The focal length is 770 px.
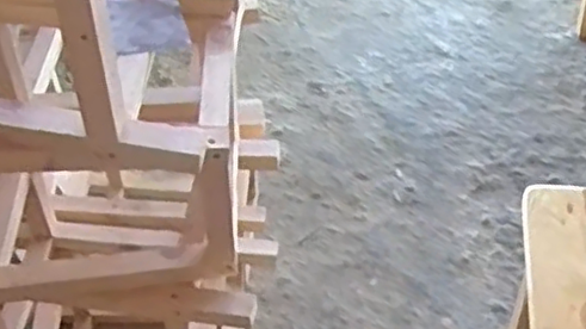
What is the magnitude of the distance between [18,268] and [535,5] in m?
1.698

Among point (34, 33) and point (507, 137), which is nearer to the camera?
point (34, 33)

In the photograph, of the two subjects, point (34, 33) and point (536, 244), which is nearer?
point (536, 244)

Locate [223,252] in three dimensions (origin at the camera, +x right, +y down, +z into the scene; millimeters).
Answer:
(-90, 114, 1026)

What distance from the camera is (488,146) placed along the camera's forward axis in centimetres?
184.9

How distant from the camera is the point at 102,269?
1.047 meters

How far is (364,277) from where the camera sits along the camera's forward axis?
5.486 feet

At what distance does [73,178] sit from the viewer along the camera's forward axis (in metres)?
1.497

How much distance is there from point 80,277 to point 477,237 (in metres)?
0.954

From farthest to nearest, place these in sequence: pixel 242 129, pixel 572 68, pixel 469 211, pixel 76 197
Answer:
pixel 572 68 → pixel 469 211 → pixel 76 197 → pixel 242 129

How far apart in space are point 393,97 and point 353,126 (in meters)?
0.138

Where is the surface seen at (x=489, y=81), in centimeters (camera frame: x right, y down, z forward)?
(51.7, -21.8, 200.1)

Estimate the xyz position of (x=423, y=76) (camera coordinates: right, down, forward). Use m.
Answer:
(0.345, -0.233, 2.026)

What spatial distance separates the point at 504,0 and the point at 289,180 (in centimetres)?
91.4

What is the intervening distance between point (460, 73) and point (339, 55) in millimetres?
340

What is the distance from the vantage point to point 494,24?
217.7 centimetres

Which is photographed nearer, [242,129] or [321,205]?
[242,129]

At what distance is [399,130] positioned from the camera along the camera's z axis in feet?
6.328

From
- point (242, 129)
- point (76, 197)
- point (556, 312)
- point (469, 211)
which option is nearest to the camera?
point (556, 312)

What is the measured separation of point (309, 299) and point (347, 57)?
2.555 feet

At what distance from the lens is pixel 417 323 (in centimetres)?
161.8

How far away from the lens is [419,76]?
202.9cm

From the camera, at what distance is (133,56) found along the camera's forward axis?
904 mm
